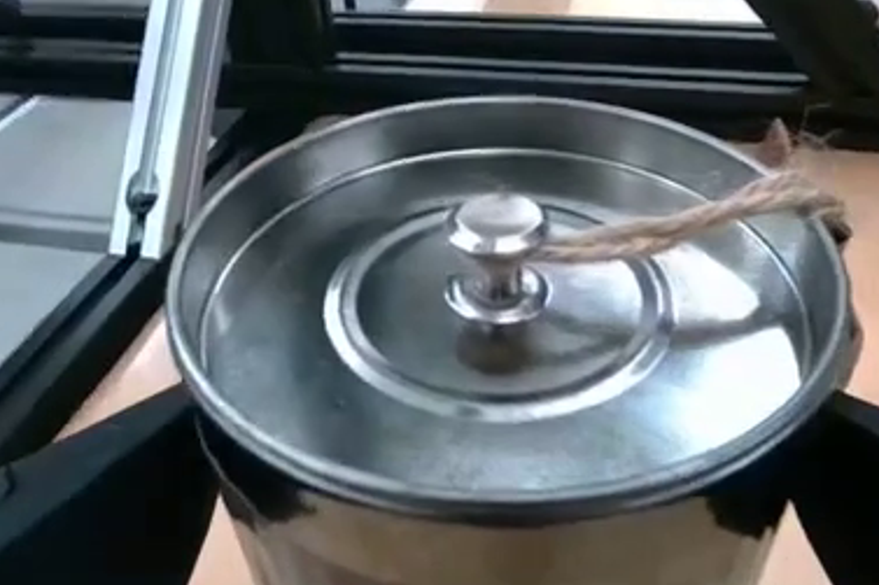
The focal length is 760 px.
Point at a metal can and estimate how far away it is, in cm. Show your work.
Position in the image: (497, 432)
Opposite edges: (201, 400), (821, 400)
Span in pixels = 821 − 201 = 620 px
Real span ≈ 6.5 cm
Depth = focal length × real span ÷ span in pixels = 760 × 6.5 ÷ 620 = 8.0 cm
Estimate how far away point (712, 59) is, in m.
0.302
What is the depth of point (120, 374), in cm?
20.5
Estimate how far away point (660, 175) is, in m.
0.113
